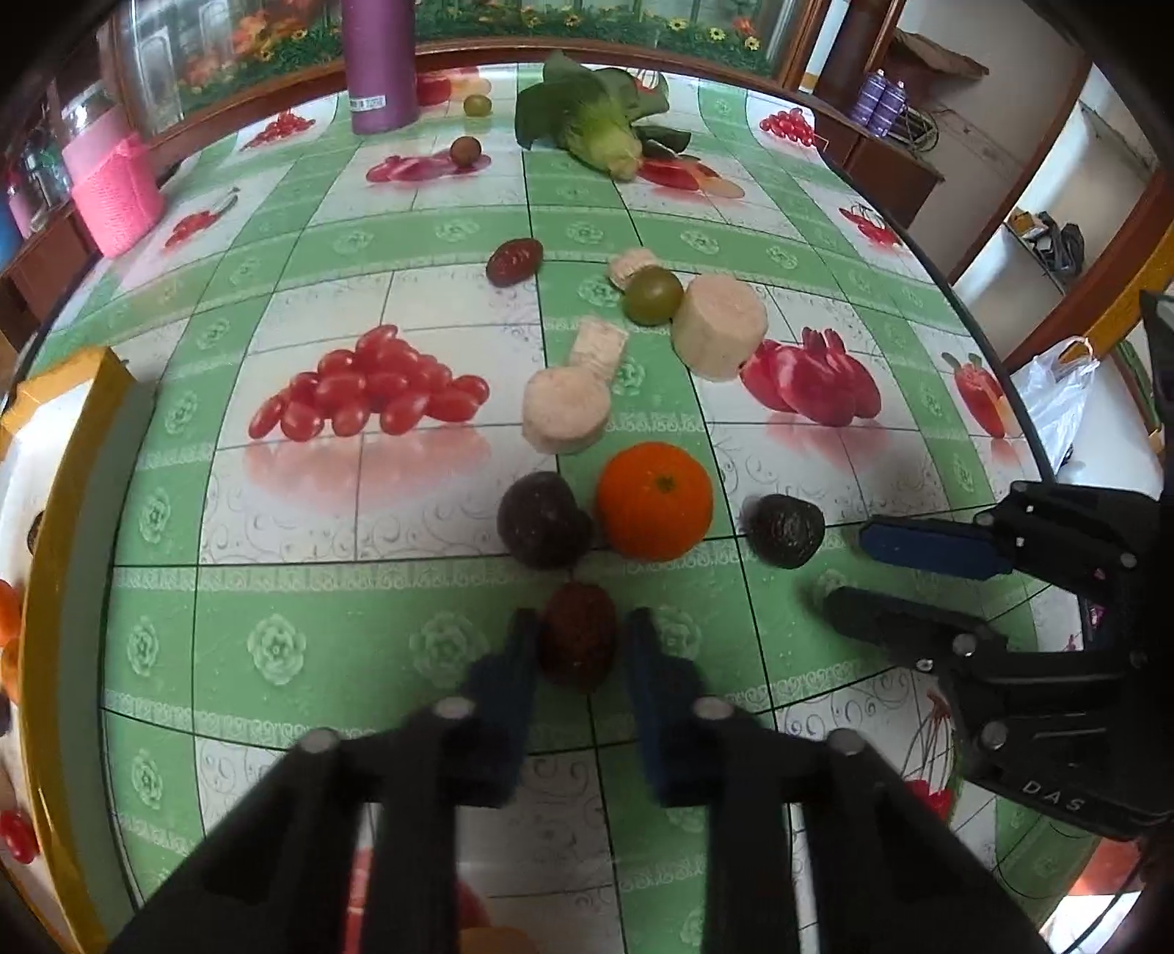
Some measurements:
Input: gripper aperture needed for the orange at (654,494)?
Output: Just about 1.3 inches.
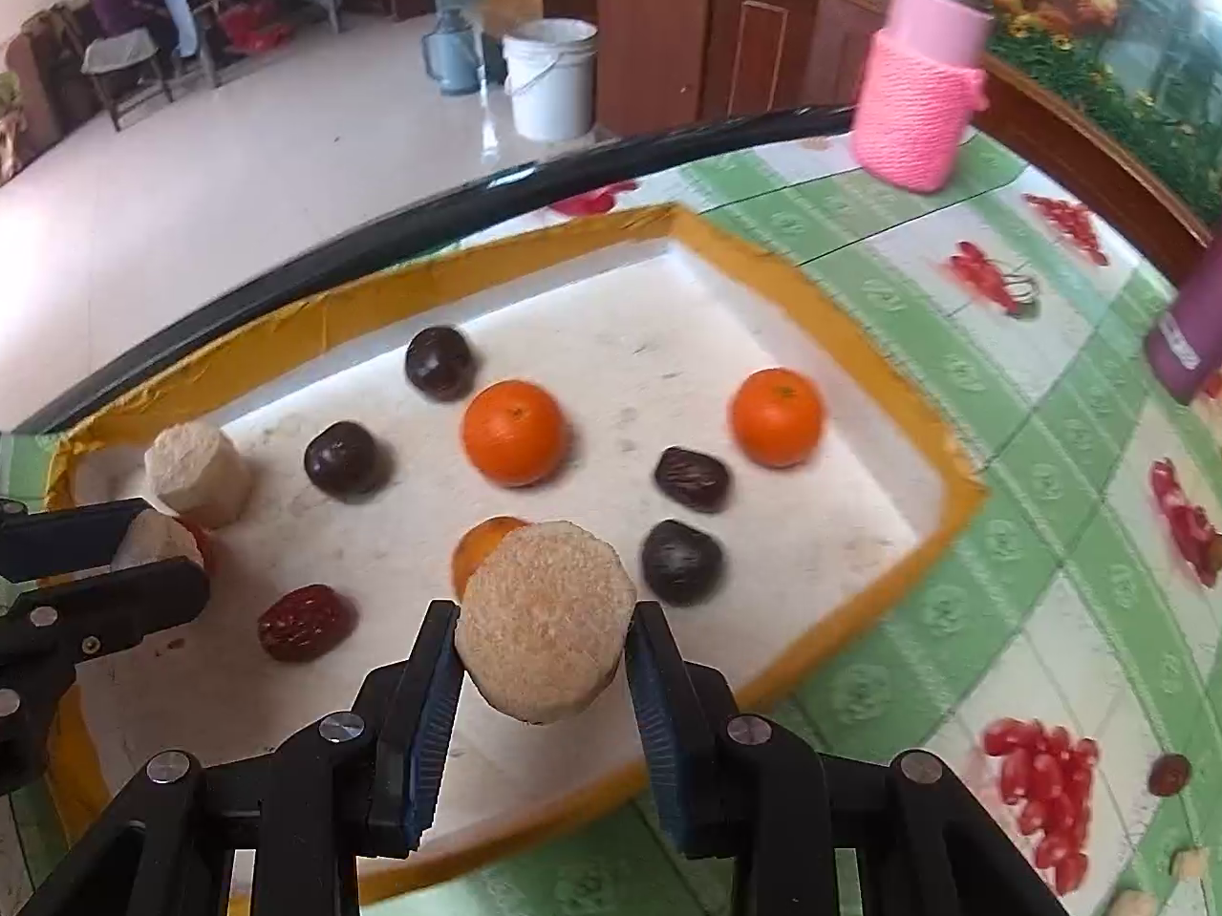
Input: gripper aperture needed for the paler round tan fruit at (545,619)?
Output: Just about 1.2 inches.
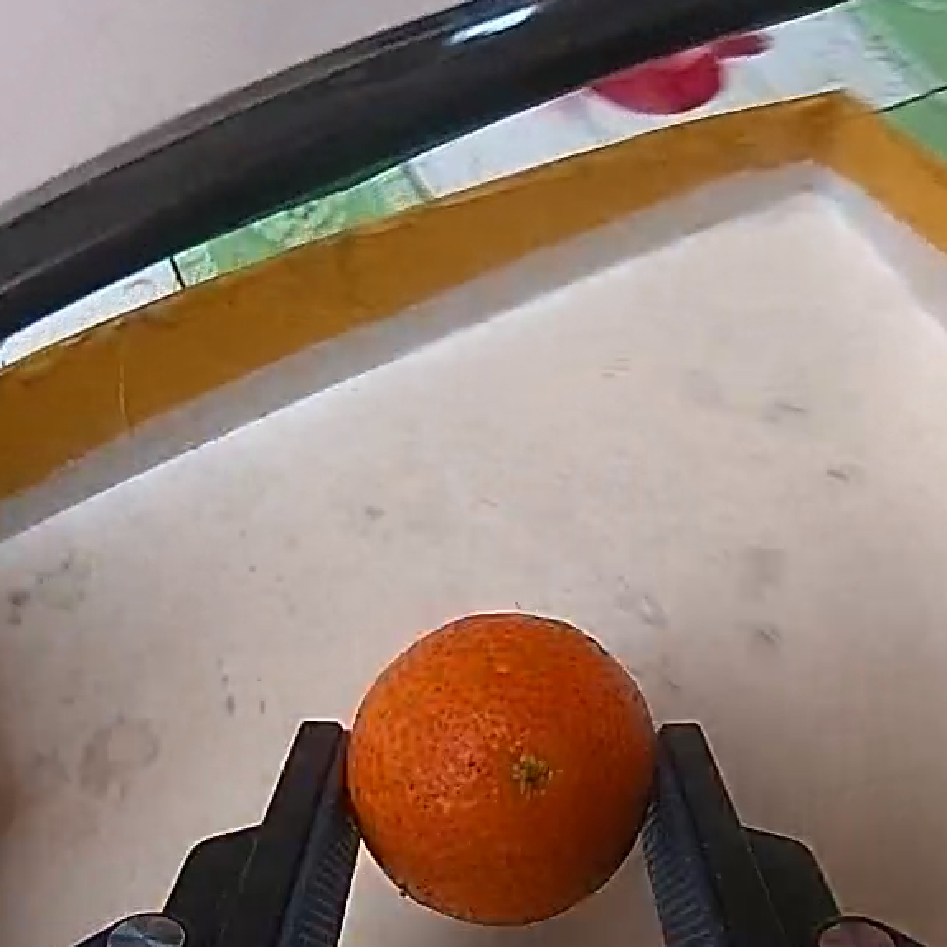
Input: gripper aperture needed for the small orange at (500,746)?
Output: Just about 1.3 inches.
